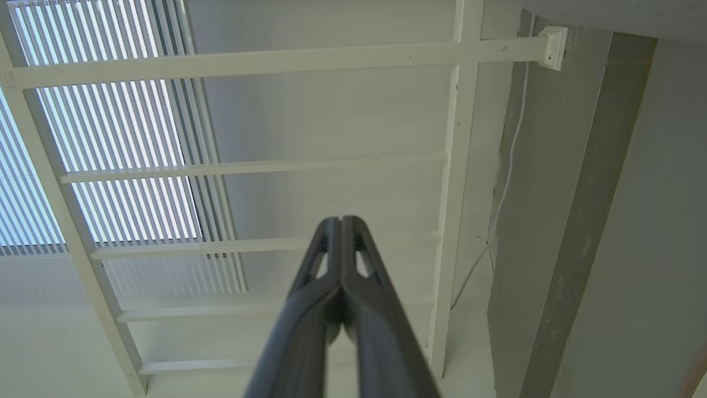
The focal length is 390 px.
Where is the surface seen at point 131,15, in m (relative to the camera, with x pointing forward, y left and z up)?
(0.736, 0.447, 0.370)

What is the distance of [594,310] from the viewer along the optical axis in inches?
28.42

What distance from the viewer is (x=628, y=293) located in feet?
2.09

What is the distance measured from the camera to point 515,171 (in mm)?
826

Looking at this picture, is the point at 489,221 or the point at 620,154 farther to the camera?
the point at 489,221

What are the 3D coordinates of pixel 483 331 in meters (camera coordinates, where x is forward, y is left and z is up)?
(1.135, -0.374, -0.383)

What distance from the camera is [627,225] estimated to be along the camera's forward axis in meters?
0.63

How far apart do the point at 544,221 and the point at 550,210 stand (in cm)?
2.6

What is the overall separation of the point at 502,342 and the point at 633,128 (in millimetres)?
566

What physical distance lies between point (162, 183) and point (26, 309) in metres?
0.67

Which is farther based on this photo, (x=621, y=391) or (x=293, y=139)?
(x=293, y=139)

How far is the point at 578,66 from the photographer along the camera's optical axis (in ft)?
1.98

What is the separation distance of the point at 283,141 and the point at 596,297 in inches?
29.25

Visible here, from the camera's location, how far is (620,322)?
65.9cm

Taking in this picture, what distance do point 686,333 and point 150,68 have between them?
0.89 metres

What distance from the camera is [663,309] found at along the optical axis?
57.3 cm

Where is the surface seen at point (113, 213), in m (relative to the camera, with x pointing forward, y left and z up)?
(0.976, 0.635, -0.041)

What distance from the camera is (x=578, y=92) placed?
2.040 ft

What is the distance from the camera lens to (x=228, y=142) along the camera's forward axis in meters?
0.96

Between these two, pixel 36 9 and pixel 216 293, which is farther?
pixel 216 293

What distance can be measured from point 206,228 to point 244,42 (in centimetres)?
49.6
